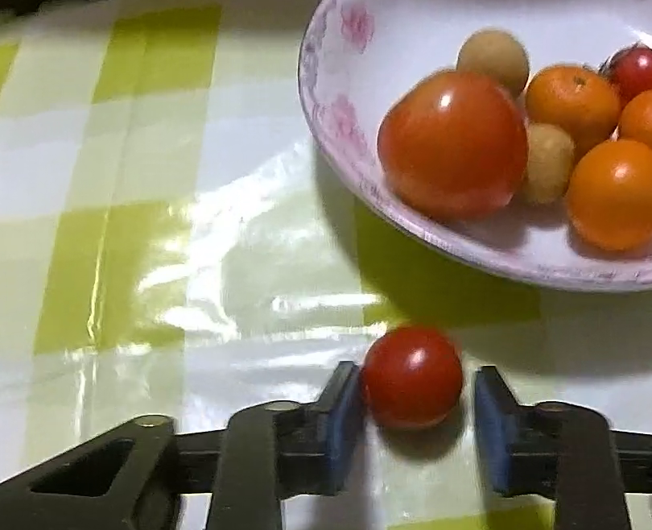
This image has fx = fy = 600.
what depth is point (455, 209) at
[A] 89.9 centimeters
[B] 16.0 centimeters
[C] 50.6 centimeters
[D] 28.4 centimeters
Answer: [B] 16.0 centimeters
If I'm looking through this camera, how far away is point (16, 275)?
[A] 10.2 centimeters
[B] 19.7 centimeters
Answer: [B] 19.7 centimeters
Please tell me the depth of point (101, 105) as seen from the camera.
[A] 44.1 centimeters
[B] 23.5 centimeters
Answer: [B] 23.5 centimeters
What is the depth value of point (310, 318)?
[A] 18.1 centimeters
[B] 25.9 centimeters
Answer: [A] 18.1 centimeters
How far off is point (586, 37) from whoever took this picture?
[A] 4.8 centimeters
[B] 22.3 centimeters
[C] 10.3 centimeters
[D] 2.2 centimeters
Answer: [B] 22.3 centimeters
